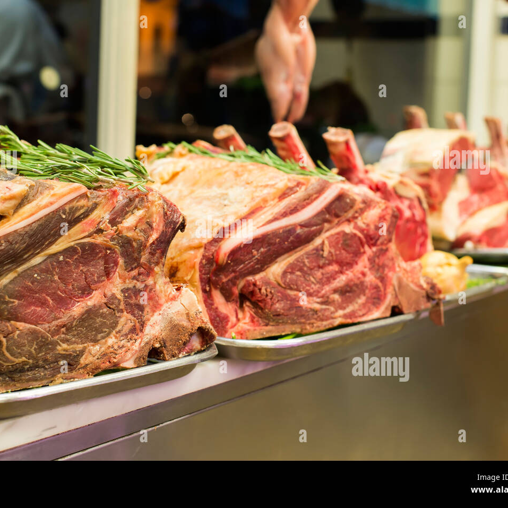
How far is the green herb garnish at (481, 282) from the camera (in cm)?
272.3
